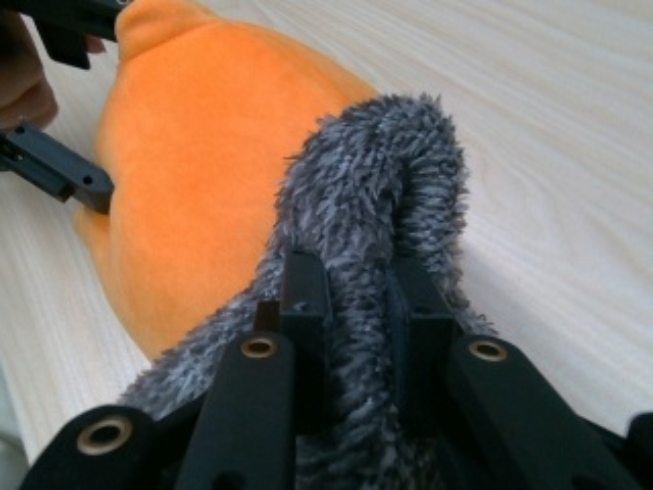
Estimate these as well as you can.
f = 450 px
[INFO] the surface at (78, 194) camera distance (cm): 14.8
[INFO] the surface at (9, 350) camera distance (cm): 21.0
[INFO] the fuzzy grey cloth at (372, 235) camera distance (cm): 9.5
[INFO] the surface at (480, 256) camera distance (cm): 20.2
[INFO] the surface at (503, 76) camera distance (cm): 26.3
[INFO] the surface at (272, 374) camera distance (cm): 6.2
